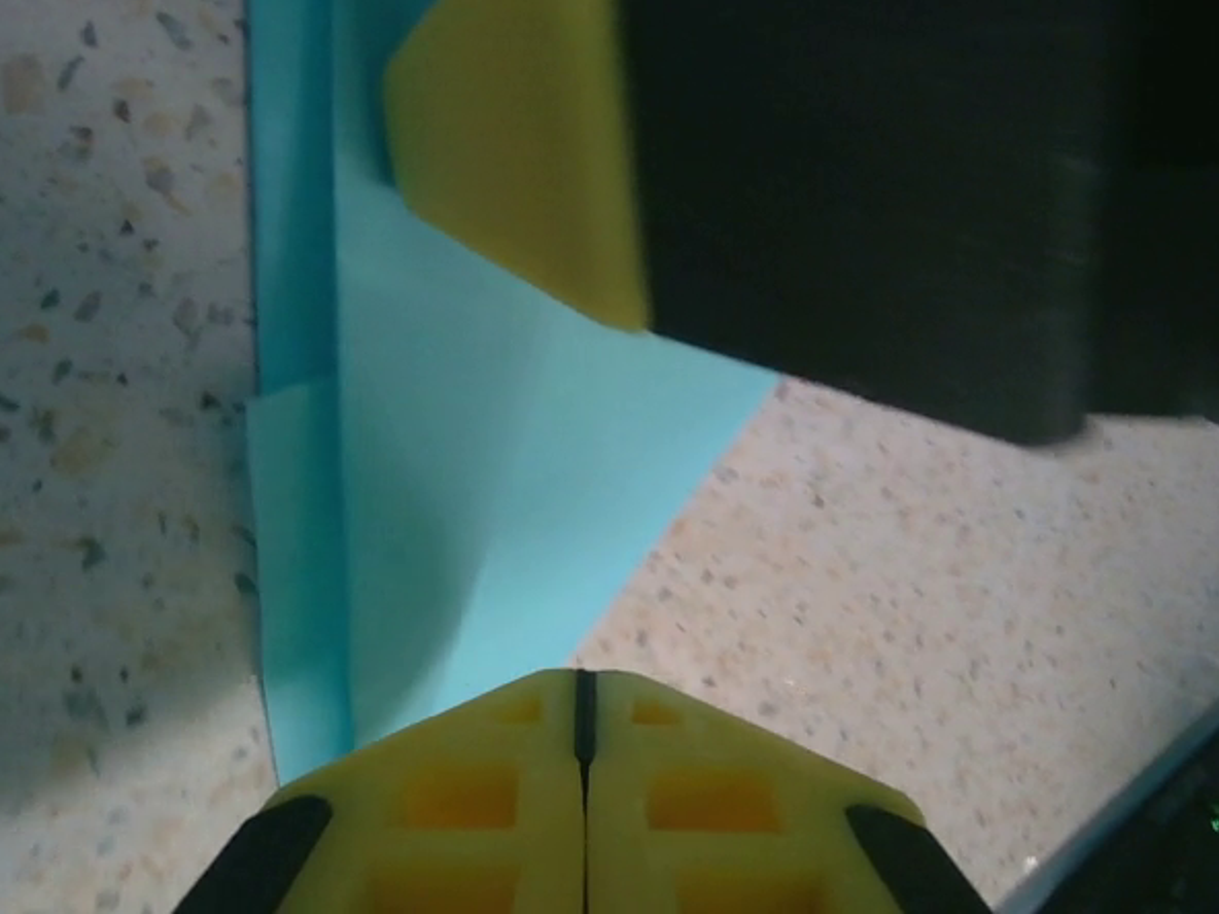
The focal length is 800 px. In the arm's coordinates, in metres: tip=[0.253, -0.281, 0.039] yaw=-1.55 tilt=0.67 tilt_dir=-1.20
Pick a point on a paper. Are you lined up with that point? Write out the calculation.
Paper: at (519, 449)
Where the gripper would land if lowered vertically: (467, 613)
Error right in the image ≈ 0.009 m
Error up in the image ≈ 0.023 m
Image right, in the arm's axes = (cos(yaw), sin(yaw)) = (cos(-1.55), sin(-1.55)) = (0.021, -1.000)
Image up, in the arm's axes = (-sin(yaw), cos(yaw)) = (1.000, 0.021)
Move = error right · image right + error up · image up = 0.009 · (0.021, -1.000) + 0.023 · (1.000, 0.021) = (0.023, -0.009) m
Goal = tip + move = (0.253, -0.281) + (0.023, -0.009) = (0.276, -0.290) m
Length of the move = √(0.023² + (-0.009)²) = 0.025 m
Lined up (within 0.02 m)? 0.025 ≥ 0.02, so no
